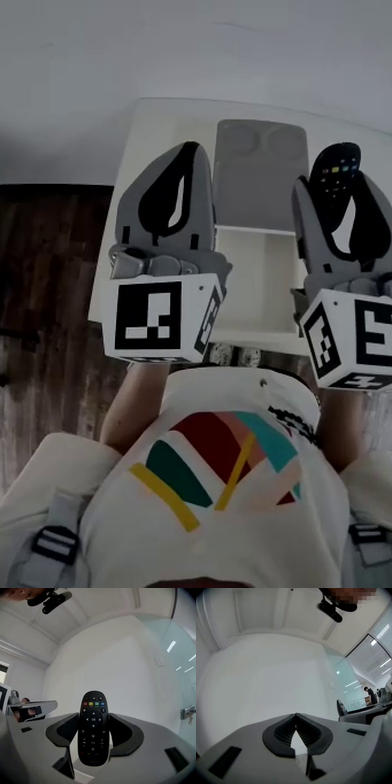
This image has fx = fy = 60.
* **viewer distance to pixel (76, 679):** 687mm
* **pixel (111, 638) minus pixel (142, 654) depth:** 166mm
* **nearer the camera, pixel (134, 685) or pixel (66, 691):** pixel (134, 685)
